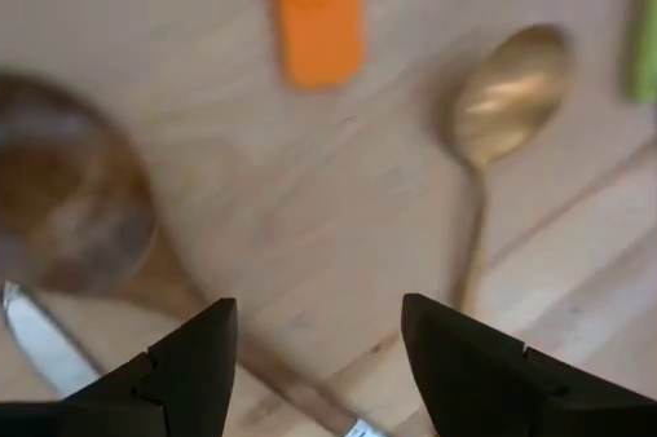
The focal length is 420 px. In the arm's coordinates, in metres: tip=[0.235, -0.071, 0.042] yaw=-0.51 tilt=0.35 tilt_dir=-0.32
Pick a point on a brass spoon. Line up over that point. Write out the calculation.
Brass spoon: at (502, 78)
Going straight down, the gripper lands at: (260, 252)
Offset right in the image ~ 0.097 m
Offset up in the image ~ 0.062 m
Image right, in the arm's axes = (cos(yaw), sin(yaw)) = (cos(-0.51), sin(-0.51)) = (0.873, -0.488)
Image up, in the arm's axes = (-sin(yaw), cos(yaw)) = (0.488, 0.873)
Move = offset right * image right + offset up * image up = 0.097 * (0.873, -0.488) + 0.062 * (0.488, 0.873) = (0.115, 0.007) m
New position = tip + move = (0.235, -0.071) + (0.115, 0.007) = (0.350, -0.064) m
Length of the move = sqrt(0.115**2 + 0.007**2) = 0.115 m
Lined up before the move (within 0.02 m)? 0.115 >= 0.02, so no
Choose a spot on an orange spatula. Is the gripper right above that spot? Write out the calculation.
Orange spatula: at (321, 38)
Going straight down, the gripper lands at: (260, 252)
Offset right in the image ~ 0.021 m
Offset up in the image ~ 0.073 m
Image right, in the arm's axes = (cos(yaw), sin(yaw)) = (cos(-0.51), sin(-0.51)) = (0.873, -0.488)
Image up, in the arm's axes = (-sin(yaw), cos(yaw)) = (0.488, 0.873)
Move = offset right * image right + offset up * image up = 0.021 * (0.873, -0.488) + 0.073 * (0.488, 0.873) = (0.054, 0.053) m
New position = tip + move = (0.235, -0.071) + (0.054, 0.053) = (0.289, -0.018) m
Length of the move = sqrt(0.054**2 + 0.053**2) = 0.076 m
Lined up (within 0.02 m)? 0.076 >= 0.02, so no
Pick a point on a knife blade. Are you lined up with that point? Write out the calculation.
Knife blade: at (48, 343)
Going straight down, the gripper lands at: (260, 252)
Offset right in the image ~ -0.074 m
Offset up in the image ~ -0.023 m
Image right, in the arm's axes = (cos(yaw), sin(yaw)) = (cos(-0.51), sin(-0.51)) = (0.873, -0.488)
Image up, in the arm's axes = (-sin(yaw), cos(yaw)) = (0.488, 0.873)
Move = offset right * image right + offset up * image up = -0.074 * (0.873, -0.488) + (-0.023) * (0.488, 0.873) = (-0.076, 0.016) m
New position = tip + move = (0.235, -0.071) + (-0.076, 0.016) = (0.159, -0.055) m
Length of the move = sqrt((-0.076)**2 + 0.016**2) = 0.078 m
Lined up (within 0.02 m)? 0.078 >= 0.02, so no
